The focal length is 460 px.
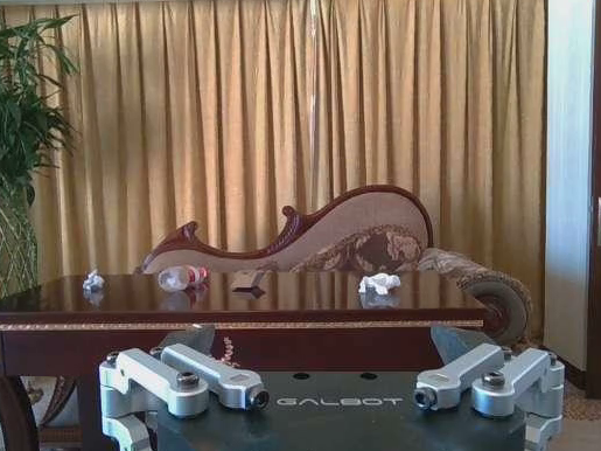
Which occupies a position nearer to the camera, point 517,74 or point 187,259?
point 187,259

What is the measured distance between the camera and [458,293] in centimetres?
111.5

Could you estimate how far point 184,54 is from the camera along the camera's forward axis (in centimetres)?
309.4

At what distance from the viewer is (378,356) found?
1.001 metres

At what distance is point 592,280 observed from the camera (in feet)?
7.287

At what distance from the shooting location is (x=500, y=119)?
122.83 inches

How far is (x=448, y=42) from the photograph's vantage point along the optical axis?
3078 millimetres

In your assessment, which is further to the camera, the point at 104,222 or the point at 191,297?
the point at 104,222

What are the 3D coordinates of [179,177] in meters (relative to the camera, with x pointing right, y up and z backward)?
(-0.839, 0.336, -3.170)

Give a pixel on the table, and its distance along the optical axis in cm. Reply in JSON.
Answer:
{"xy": [226, 320], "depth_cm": 101.2}

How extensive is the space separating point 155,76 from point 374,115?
1514 millimetres

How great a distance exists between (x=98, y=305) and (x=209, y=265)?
1.431 metres

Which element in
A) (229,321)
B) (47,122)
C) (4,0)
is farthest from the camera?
(4,0)

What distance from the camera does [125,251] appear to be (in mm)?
3237

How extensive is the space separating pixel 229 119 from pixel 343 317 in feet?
7.774

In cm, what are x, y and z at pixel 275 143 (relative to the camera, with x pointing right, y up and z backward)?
(-16.6, 56.4, -313.6)

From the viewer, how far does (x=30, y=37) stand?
249.8 centimetres

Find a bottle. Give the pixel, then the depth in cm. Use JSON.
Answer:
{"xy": [181, 278], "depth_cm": 117.2}

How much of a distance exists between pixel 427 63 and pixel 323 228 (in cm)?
142.1
